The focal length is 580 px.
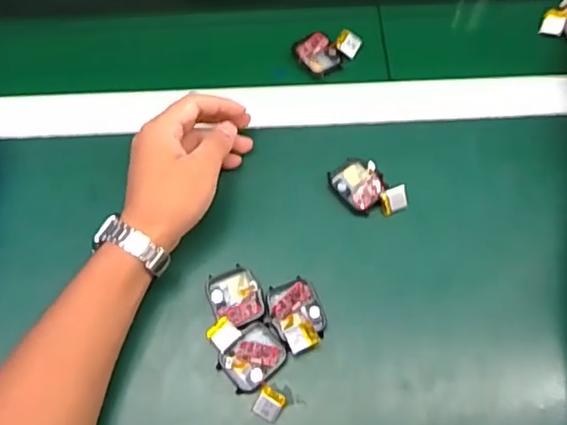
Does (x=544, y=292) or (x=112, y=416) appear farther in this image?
(x=544, y=292)

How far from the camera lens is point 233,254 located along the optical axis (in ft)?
1.483

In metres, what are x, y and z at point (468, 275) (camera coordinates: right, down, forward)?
(0.145, 0.049, 0.454)

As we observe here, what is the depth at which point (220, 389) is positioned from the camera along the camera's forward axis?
1.360ft

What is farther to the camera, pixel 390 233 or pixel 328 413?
pixel 390 233

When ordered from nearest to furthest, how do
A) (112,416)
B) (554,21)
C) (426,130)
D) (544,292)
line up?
(112,416) < (544,292) < (426,130) < (554,21)

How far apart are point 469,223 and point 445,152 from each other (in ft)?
0.210

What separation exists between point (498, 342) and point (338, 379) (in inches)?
4.90

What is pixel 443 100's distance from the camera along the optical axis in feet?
1.642

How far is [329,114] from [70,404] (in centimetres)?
30.2

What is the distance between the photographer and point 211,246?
0.453 m

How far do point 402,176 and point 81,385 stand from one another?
0.285m

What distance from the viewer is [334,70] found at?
20.87 inches

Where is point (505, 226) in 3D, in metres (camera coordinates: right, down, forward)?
(0.179, 0.011, 0.466)

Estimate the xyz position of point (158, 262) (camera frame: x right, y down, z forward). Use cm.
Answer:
(-8.8, 3.5, 40.9)

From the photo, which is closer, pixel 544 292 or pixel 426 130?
pixel 544 292

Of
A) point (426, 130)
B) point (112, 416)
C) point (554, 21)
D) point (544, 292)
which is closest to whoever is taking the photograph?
point (112, 416)

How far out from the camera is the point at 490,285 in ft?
1.476

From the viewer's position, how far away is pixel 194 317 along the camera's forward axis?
1.410 feet

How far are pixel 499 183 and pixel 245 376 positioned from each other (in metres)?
0.258

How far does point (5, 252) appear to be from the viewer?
0.463 m

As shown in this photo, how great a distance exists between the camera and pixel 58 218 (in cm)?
49.1

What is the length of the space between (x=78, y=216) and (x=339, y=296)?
23.4 centimetres
